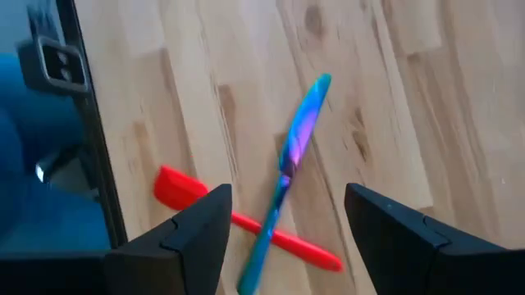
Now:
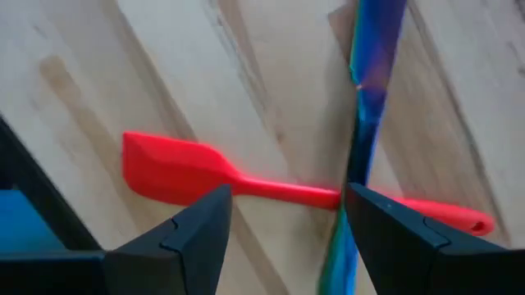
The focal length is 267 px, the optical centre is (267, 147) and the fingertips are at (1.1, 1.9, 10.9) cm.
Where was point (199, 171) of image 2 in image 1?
[193, 195]
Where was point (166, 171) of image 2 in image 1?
[176, 191]
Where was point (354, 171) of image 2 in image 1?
[271, 214]
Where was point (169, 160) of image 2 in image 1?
[180, 185]
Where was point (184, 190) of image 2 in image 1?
[182, 203]
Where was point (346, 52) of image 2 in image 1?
[278, 154]
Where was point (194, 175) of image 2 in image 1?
[190, 197]
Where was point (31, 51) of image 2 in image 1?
[131, 115]
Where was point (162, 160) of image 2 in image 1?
[176, 184]
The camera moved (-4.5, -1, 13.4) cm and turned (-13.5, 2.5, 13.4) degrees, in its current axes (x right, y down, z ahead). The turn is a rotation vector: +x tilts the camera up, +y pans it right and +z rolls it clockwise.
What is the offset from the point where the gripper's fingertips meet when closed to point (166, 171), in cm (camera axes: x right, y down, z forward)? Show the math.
In image 1: (176, 191)
Lens distortion: small, but the shift is too small to rely on once the turn is undone
Depth by eye ≈ 14.8 cm
Right of the camera = (x − centre x) × depth ÷ focal length = (166 − 267) × 14.8 ÷ 267 = -5.6 cm
Down from the camera = (y − centre y) × depth ÷ focal length = (171 − 147) × 14.8 ÷ 267 = 1.3 cm
From the fingertips = (right, down, depth) − fingertips = (-5.6, 1.3, 14.8) − (1.1, 1.9, 10.9) = (-6.7, -0.6, 3.9) cm
Between the fingers? no
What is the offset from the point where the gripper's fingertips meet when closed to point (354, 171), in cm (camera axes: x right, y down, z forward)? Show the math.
In image 1: (271, 214)
Lens distortion: small
Corrected for the turn = (271, 214) rotated by (13.5, -2.5, -13.4) degrees = (267, 149)
Disparity in x = 267 − 354 = -87 px
Pixels from centre = 267 − 267 = 0 px
Depth = (focal length × move right − pixels from centre × move ahead) ÷ disparity = (267 × (-4.5) − 0 × 13.4) ÷ (-87) = (-1201.5 − 0) ÷ (-87) = -1201.5 ÷ (-87) = 13.8 cm
Right of the camera = (x − centre x) × depth ÷ focal length = (354 − 267) × 13.8 ÷ 267 = 4.5 cm
Down from the camera = (y − centre y) × depth ÷ focal length = (171 − 147) × 13.8 ÷ 267 = 1.2 cm
From the fingertips = (right, down, depth) − fingertips = (4.5, 1.2, 13.8) − (1.1, 1.9, 10.9) = (3.4, -0.7, 2.9) cm
Between the fingers? no
